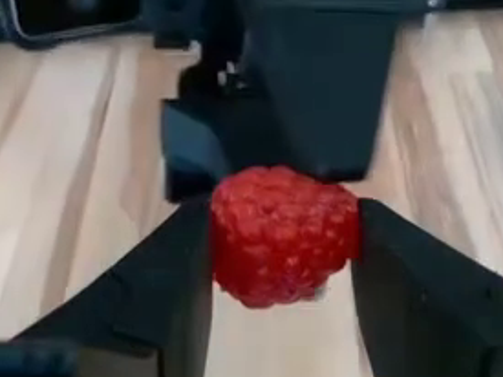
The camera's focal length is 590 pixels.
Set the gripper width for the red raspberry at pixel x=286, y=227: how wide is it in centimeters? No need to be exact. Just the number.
2
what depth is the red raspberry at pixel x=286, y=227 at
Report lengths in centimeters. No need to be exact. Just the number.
9
